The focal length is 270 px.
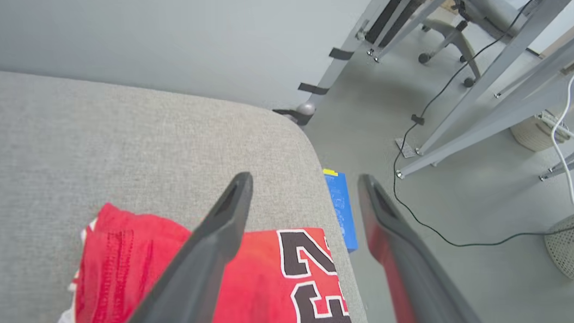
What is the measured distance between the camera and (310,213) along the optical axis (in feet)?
1.10

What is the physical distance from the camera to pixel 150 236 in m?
0.20

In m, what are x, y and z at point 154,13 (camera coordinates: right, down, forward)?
(-0.210, -0.235, 0.421)

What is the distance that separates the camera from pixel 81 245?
0.686 feet

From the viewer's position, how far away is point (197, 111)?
338 mm

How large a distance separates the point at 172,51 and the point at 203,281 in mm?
503

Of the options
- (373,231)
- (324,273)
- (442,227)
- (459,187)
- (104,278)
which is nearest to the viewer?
(373,231)

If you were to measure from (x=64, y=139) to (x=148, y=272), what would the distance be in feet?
0.55

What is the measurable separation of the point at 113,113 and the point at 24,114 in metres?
0.07

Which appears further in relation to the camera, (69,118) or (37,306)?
(69,118)

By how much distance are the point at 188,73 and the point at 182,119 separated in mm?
244

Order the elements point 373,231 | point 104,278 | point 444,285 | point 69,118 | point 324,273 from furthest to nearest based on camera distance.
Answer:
point 69,118
point 324,273
point 104,278
point 373,231
point 444,285

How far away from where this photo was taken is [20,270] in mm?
185

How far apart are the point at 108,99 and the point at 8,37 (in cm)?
25.7

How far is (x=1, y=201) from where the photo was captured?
202mm

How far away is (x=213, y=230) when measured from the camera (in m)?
0.08

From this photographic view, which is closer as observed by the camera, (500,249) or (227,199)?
(227,199)

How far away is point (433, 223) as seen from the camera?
2.790 ft

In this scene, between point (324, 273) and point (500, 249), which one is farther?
point (500, 249)

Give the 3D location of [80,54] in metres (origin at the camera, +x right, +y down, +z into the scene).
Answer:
(-0.342, -0.176, 0.438)

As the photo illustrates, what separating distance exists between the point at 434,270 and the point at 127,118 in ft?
1.05

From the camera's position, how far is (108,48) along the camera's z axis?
440 mm

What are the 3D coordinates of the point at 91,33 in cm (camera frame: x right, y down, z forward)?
(-30.5, -20.0, 41.2)
